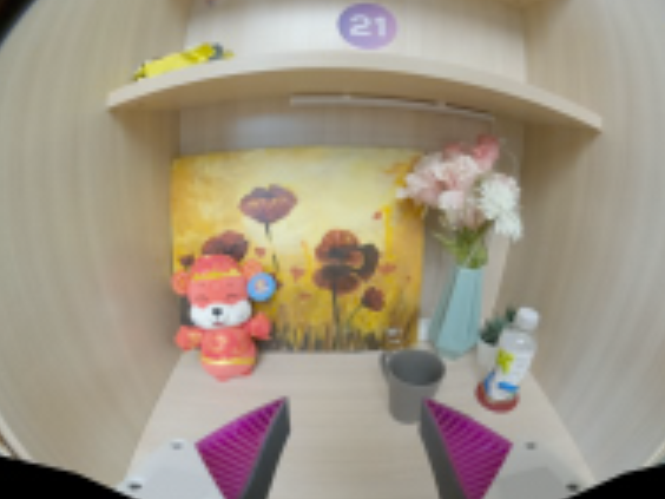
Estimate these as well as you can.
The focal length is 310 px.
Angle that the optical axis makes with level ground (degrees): 20
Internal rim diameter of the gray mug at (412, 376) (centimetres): 8
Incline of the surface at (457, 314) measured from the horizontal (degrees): 82
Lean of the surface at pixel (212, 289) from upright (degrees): 32
